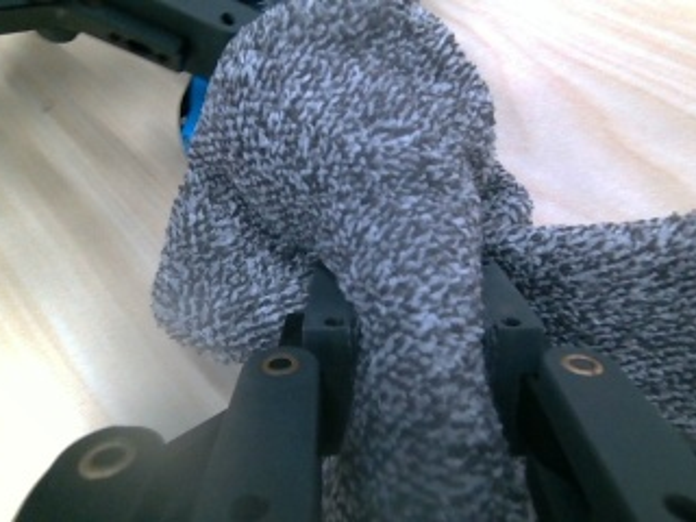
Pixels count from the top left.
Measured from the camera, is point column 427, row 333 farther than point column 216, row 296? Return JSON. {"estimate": false}
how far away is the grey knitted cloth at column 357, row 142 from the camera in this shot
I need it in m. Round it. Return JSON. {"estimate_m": 0.08}
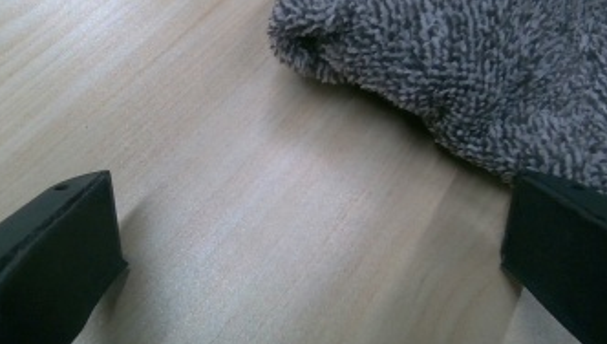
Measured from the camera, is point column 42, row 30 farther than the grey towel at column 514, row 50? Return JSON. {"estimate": true}
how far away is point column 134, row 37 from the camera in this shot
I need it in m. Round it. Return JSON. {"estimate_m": 0.13}
